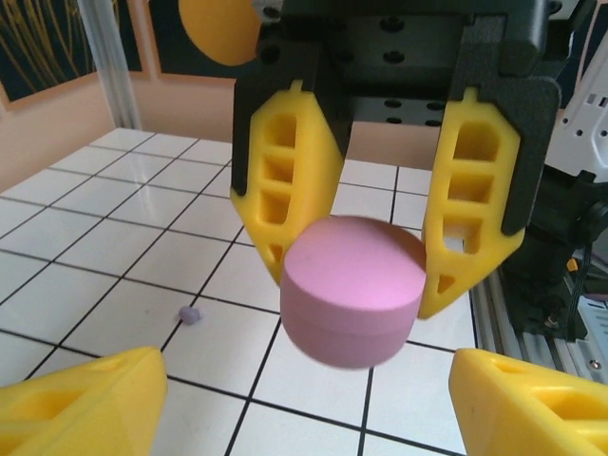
Input: Pick the nearer of point (35,109) and the case at (351,290).
Output: the case at (351,290)
Input: what is distance of point (501,14) to the camera
(in meters)
Output: 0.094 metres
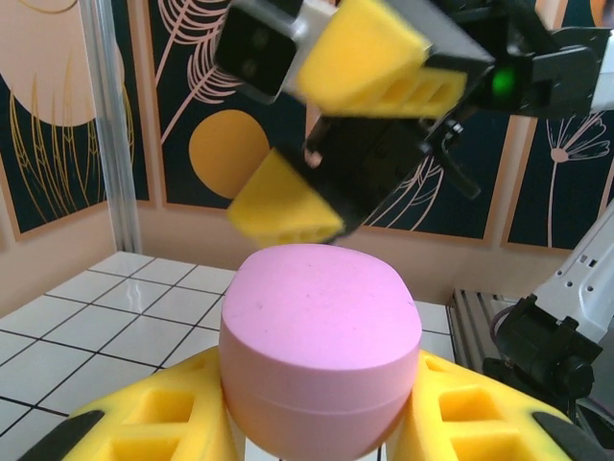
Input: Pick the nearer of the case at (322,337) and point (333,173).
Output: the case at (322,337)
Input: what is distance of point (153,103) to the camera
(in meters)
Output: 0.762 metres
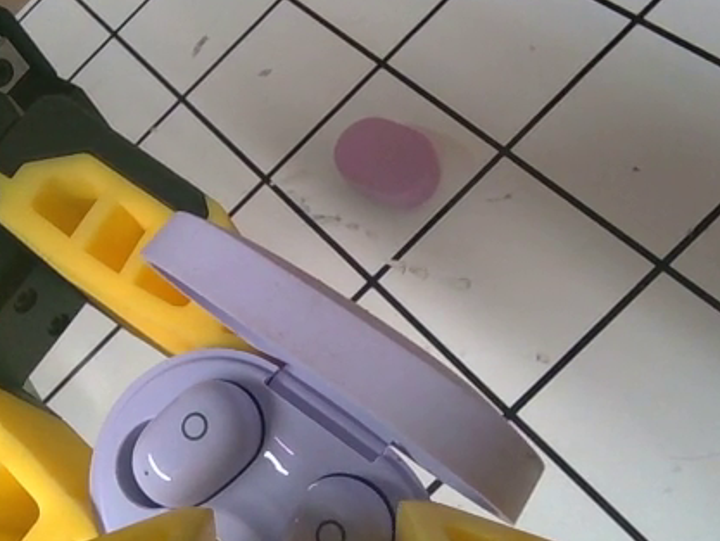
Input: Pick the nearer of point (14,170) and the small pinkish nub at (389,161).
Output: point (14,170)
Input: what is distance of point (175,12) to the camera
(in meters)
Output: 0.495 metres
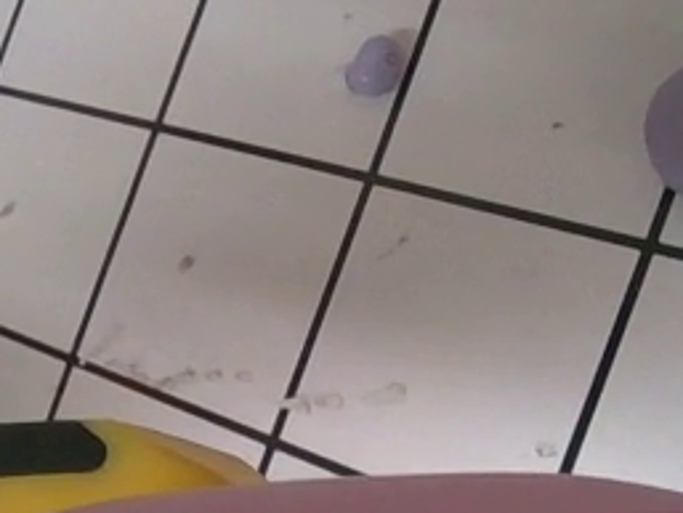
Input: Pick the nearer of point (612,328) and the tiny lavender earbud at (376,67).
Output: point (612,328)
Input: what is distance of point (368,78) to the camera
(in meters)
Output: 0.383 metres
